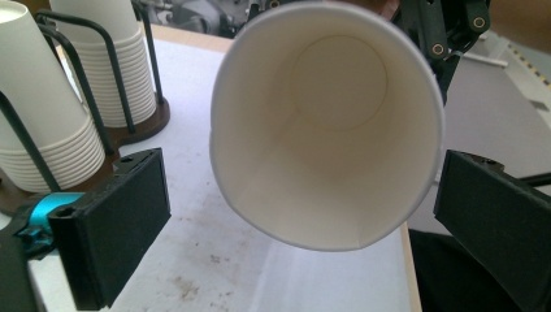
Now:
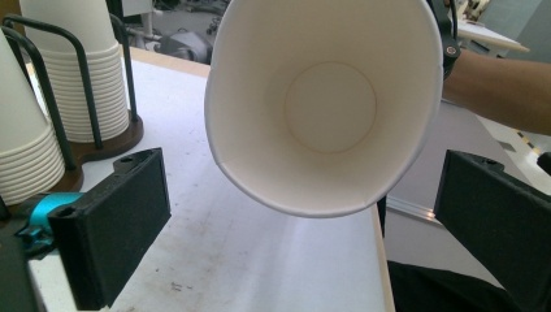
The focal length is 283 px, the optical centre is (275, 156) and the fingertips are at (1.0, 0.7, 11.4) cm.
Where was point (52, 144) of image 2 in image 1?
[93, 133]
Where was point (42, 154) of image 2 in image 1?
[85, 142]
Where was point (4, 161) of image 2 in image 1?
[56, 152]
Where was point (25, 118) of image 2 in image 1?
[67, 112]
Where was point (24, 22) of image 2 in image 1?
[54, 17]
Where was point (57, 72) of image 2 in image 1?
[90, 62]
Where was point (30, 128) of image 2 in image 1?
[73, 119]
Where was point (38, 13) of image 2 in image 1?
[65, 6]
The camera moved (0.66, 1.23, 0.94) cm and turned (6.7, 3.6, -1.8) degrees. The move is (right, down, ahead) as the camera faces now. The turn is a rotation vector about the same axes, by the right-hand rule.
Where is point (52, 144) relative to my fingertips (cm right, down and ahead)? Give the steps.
Same point in image 1: (93, 133)
Lens distortion: small, but the point shifts too little to triangulate reliably
Estimated depth ≈ 24.1 cm
Right of the camera ≈ -19.2 cm
Down from the camera ≈ -1.0 cm
From the fingertips = (right, down, depth) - fingertips = (-19.2, -1.0, 24.1) - (1.0, 0.7, 11.4) = (-20.2, -1.7, 12.7) cm
Between the fingers? no
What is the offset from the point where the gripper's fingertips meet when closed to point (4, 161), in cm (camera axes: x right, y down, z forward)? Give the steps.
Same point in image 1: (56, 152)
Lens distortion: small
Corrected for the turn = (56, 152) rotated by (-6.7, -3.6, 1.8) degrees = (25, 178)
Shift in x = 25 - 4 = 21 px
Pixels from centre = 25 - 275 = -250 px
Depth = (focal length × move right - pixels from centre × move ahead) / shift = (283 × 0.66 - (-250) × 0.94) / 21 = (186.78 - (-235)) / 21 = 421.78 / 21 = 20.1 cm
Right of the camera ≈ -19.5 cm
Down from the camera ≈ 0.4 cm
From the fingertips = (right, down, depth) - fingertips = (-19.5, 0.4, 20.1) - (1.0, 0.7, 11.4) = (-20.5, -0.3, 8.7) cm
Between the fingers? no
